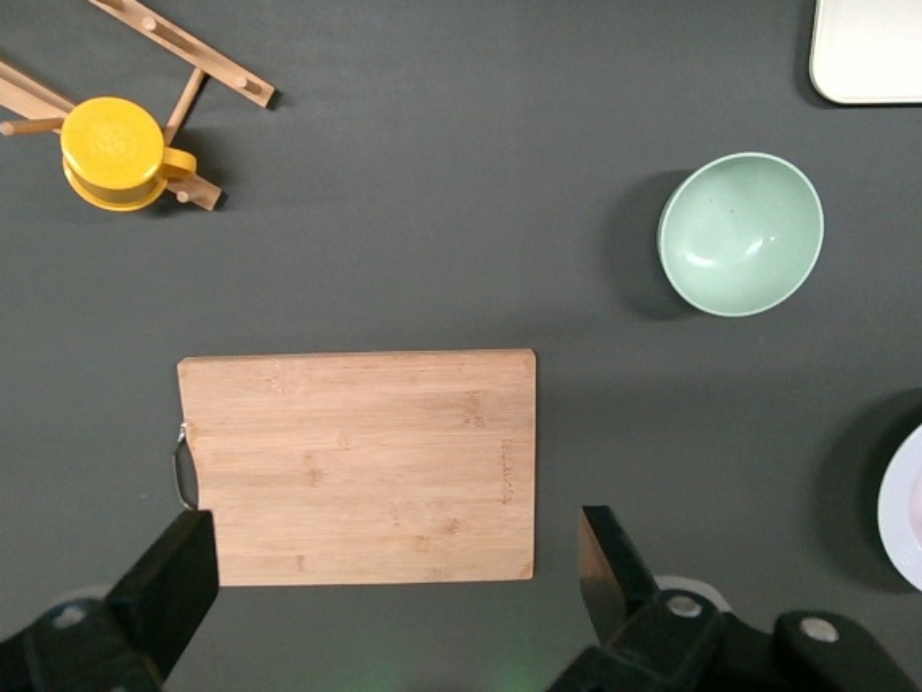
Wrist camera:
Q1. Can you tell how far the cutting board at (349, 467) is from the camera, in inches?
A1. 23.4

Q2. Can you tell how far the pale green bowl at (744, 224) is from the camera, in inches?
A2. 21.5

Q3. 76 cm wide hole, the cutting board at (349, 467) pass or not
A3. Yes

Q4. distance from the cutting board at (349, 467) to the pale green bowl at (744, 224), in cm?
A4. 42.2

